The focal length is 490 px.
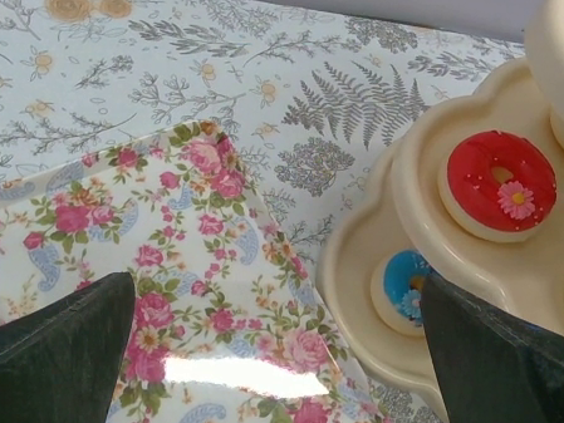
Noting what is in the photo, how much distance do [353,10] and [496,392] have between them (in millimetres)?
497

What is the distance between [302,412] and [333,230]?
0.15 m

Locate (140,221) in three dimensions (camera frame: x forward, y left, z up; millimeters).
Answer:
(379, 109, -8)

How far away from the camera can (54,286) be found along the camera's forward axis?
0.34 m

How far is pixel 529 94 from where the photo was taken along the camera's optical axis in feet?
1.14

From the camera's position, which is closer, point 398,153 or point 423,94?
point 398,153

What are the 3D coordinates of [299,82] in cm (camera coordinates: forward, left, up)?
(47.3, -1.7, 12.3)

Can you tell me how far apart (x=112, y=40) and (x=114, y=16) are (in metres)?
0.03

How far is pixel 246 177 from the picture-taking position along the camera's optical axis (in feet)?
1.32

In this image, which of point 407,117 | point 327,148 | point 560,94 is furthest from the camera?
point 407,117

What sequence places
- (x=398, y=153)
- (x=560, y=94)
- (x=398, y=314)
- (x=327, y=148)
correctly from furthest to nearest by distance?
(x=327, y=148) > (x=398, y=314) > (x=398, y=153) > (x=560, y=94)

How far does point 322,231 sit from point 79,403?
0.32m

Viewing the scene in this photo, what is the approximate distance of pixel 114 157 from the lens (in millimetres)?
387

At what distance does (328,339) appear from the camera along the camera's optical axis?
0.37 meters

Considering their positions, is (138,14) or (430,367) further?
(138,14)

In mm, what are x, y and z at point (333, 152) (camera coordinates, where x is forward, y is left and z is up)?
(449, -47, 53)

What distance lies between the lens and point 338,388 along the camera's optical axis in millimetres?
363

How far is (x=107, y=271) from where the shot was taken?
1.173 feet

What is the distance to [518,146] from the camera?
0.946ft

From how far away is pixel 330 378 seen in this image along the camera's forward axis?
1.198 ft

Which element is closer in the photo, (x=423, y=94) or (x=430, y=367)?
(x=430, y=367)

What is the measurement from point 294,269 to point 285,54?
220mm

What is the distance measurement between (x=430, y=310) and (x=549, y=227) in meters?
0.20
